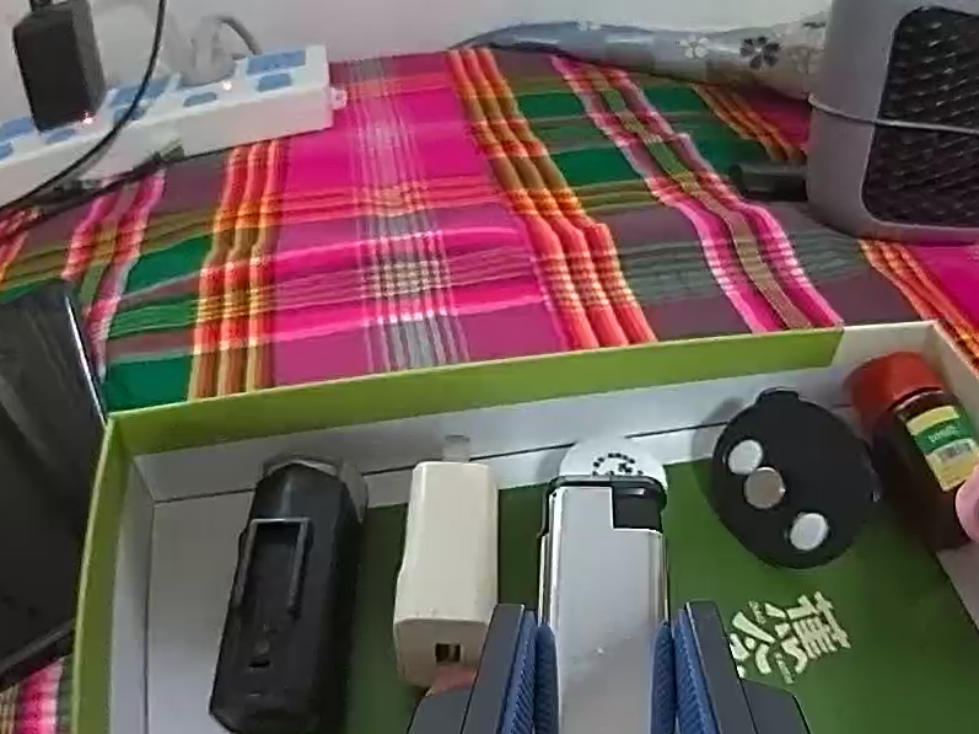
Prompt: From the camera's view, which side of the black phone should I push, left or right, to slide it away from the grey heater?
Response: right

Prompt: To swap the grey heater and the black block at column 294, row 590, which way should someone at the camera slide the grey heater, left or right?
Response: left

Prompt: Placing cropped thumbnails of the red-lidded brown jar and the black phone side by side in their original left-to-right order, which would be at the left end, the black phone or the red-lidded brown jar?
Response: the black phone

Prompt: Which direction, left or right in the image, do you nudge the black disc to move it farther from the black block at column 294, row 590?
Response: right

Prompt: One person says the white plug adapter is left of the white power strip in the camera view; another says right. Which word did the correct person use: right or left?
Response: right

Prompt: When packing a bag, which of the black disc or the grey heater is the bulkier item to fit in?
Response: the grey heater

